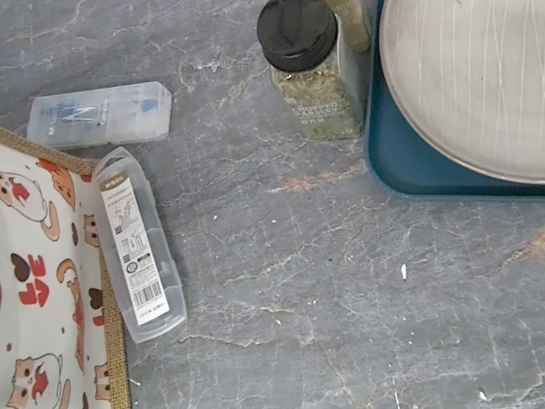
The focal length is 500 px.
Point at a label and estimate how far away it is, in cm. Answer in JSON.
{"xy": [117, 191], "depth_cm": 38.4}
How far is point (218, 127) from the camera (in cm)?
38.7
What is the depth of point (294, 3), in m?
0.265
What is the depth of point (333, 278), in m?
0.333
